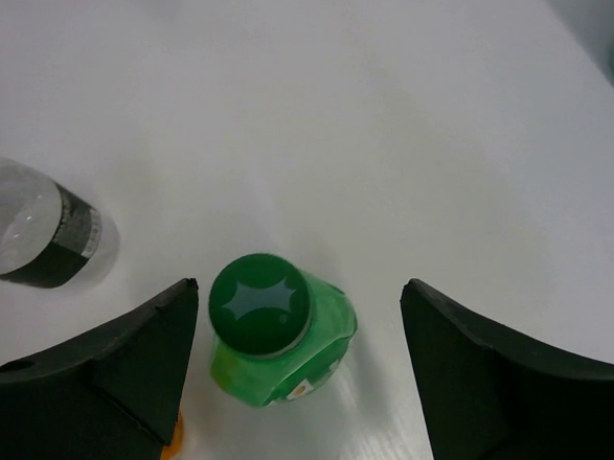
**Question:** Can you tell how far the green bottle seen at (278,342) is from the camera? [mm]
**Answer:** 114

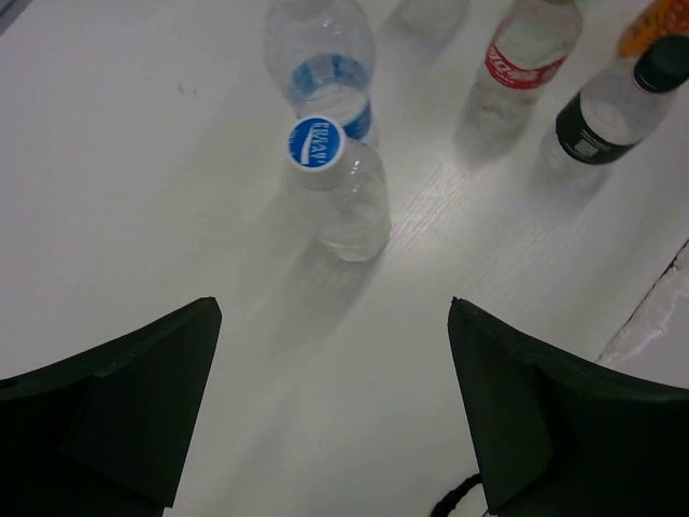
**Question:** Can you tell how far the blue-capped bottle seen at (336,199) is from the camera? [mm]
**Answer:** 223

